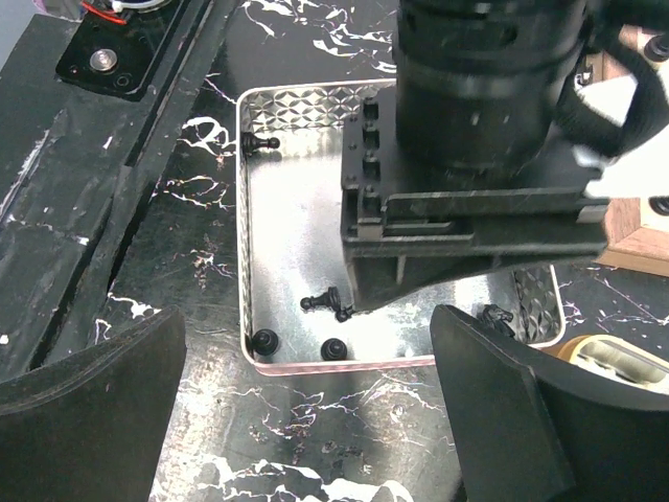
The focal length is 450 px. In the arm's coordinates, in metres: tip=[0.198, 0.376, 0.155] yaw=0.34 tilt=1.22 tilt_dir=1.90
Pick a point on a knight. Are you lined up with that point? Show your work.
Knight: at (497, 314)
Going straight down, the gripper lands at: (304, 362)
Error right in the picture ≈ 0.115 m
Error up in the picture ≈ 0.025 m
Picture right, in the arm's axes = (cos(yaw), sin(yaw)) = (cos(0.34), sin(0.34)) = (0.943, 0.333)
Picture up, in the arm's axes = (-sin(yaw), cos(yaw)) = (-0.333, 0.943)
Move = error right * picture right + error up * picture up = 0.115 * (0.943, 0.333) + 0.025 * (-0.333, 0.943) = (0.100, 0.062) m
New position = tip + move = (0.198, 0.376) + (0.100, 0.062) = (0.298, 0.438) m
Distance to move = sqrt(0.100^2 + 0.062^2) = 0.118 m
Lined up (within 0.02 m)? 0.118 >= 0.02, so no
